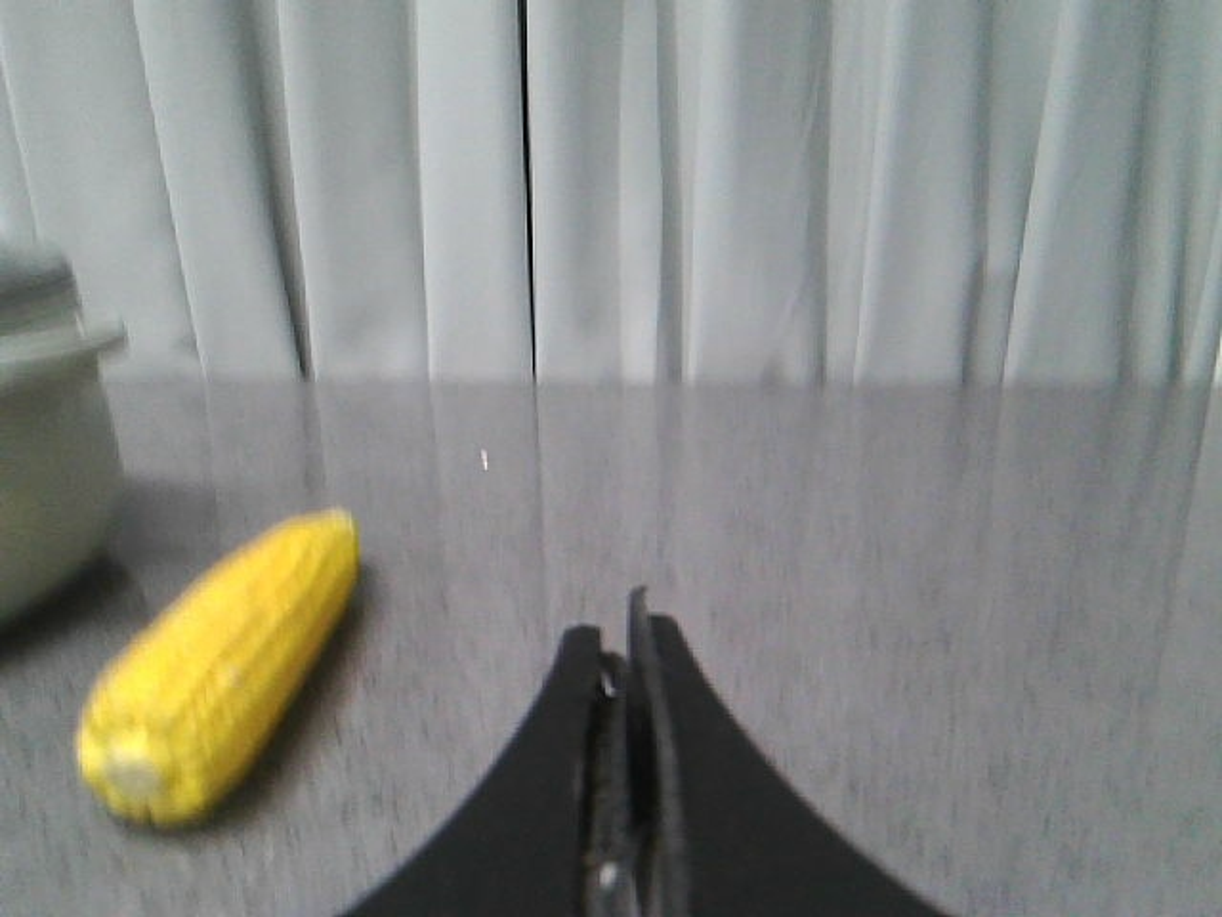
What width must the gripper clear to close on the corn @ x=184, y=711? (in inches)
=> 2.2 in
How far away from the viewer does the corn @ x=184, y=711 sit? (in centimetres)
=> 28.2 cm
